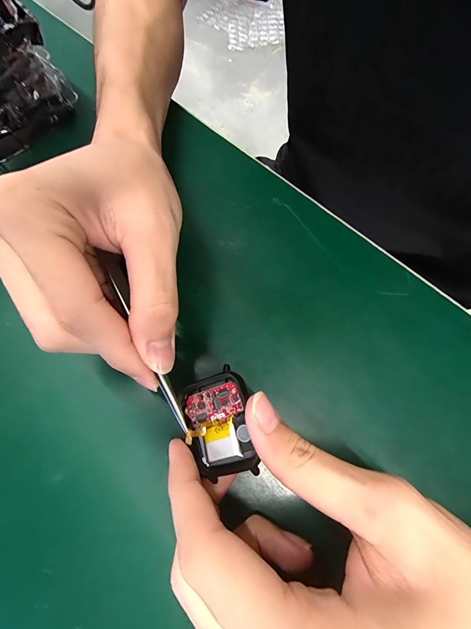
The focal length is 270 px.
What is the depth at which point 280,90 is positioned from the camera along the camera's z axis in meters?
1.304

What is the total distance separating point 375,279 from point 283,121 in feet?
4.230

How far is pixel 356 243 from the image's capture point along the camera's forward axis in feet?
0.633

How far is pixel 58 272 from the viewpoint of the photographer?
0.348 feet

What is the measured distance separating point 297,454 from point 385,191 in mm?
316

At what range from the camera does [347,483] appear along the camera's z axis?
102 millimetres

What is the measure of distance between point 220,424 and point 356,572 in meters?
0.070

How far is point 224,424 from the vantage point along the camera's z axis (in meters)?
0.130

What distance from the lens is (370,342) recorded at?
6.69 inches

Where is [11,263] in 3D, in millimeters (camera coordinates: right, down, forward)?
(-93, -21, 114)

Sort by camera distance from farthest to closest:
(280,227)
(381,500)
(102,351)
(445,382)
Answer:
(280,227)
(445,382)
(102,351)
(381,500)

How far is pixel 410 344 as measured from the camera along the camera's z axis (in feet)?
0.563

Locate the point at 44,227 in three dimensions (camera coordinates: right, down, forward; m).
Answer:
(-0.073, -0.033, 0.104)

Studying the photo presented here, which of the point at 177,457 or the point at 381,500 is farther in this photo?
the point at 177,457

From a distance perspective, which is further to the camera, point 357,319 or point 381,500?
point 357,319

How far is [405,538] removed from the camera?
0.298 feet

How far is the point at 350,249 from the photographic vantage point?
192 mm

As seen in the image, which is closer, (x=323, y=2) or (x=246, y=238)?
(x=246, y=238)

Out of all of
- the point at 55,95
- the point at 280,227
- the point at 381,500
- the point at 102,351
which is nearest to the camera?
the point at 381,500

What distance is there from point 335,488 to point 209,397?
6.5 centimetres

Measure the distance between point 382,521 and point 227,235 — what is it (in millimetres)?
174

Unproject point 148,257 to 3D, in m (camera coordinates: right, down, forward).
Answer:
(-0.039, -0.025, 0.122)

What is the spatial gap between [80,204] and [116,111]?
3.48 inches
